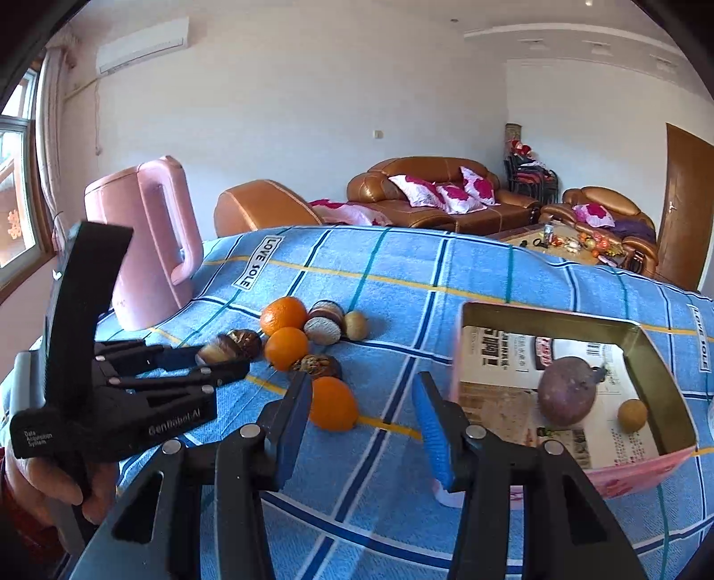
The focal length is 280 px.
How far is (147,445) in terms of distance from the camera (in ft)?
0.280

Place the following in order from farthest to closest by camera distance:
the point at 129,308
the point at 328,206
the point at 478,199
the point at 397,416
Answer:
the point at 478,199 → the point at 328,206 → the point at 129,308 → the point at 397,416

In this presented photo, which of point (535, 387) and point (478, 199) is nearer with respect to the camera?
point (535, 387)

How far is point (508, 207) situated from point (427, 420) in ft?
10.120

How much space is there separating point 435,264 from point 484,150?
3.867 meters

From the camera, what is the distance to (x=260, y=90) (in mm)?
1575

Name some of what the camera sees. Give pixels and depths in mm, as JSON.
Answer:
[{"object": "tin", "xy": [553, 312], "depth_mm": 195}, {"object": "tablecloth", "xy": [401, 286], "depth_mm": 288}, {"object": "orange", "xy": [333, 403], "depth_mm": 165}]

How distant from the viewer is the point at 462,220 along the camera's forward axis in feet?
6.561

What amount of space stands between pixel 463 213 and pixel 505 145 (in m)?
2.461

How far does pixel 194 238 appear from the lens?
285 millimetres

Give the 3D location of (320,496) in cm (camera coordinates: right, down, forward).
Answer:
(-2.3, 10.9, 12.9)

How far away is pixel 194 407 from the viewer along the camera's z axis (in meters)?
0.113

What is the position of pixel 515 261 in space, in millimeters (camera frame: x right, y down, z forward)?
(170, -50, 265)

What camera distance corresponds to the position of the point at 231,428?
0.172 m

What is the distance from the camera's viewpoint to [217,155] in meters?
1.673

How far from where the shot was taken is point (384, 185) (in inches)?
85.85

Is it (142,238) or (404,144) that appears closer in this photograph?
(142,238)

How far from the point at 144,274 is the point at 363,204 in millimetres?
2107
